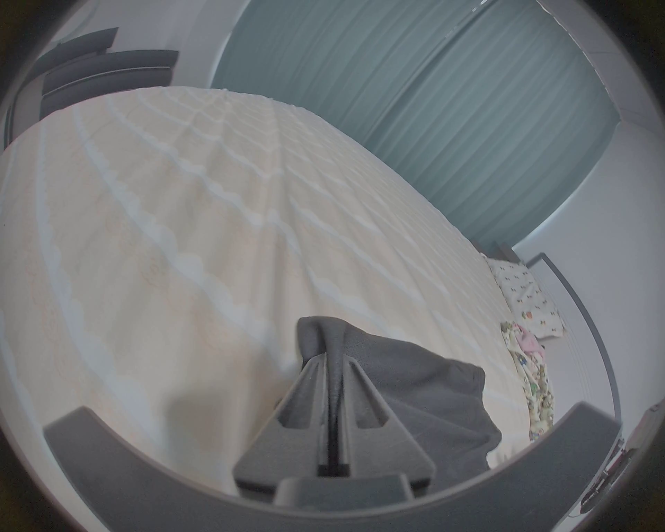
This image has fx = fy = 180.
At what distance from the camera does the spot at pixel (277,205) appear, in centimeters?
17.5 cm
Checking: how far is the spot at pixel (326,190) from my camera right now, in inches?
10.5 in
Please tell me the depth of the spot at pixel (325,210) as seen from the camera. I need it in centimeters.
22.9 cm
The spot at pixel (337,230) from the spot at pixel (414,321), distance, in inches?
5.5 in
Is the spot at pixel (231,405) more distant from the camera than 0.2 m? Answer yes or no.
no
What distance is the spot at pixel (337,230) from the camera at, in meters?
0.215 m
